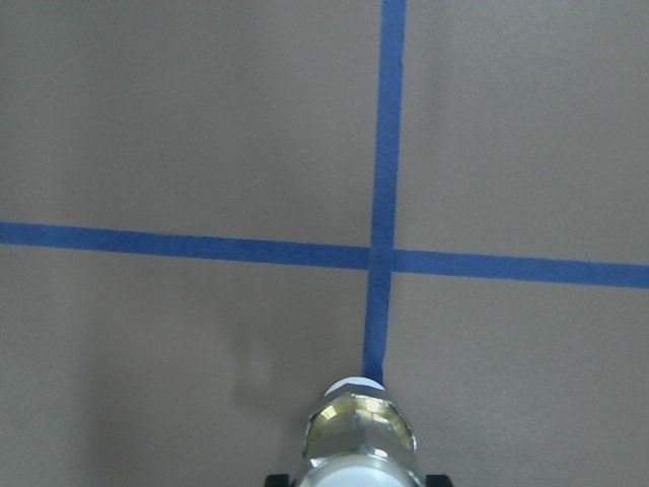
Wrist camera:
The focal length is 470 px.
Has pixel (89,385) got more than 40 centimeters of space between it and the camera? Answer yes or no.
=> No.
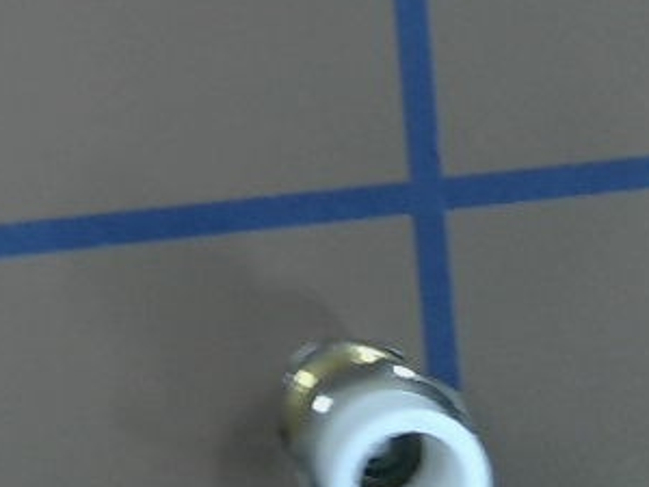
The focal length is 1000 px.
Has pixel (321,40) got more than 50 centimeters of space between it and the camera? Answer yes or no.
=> No.
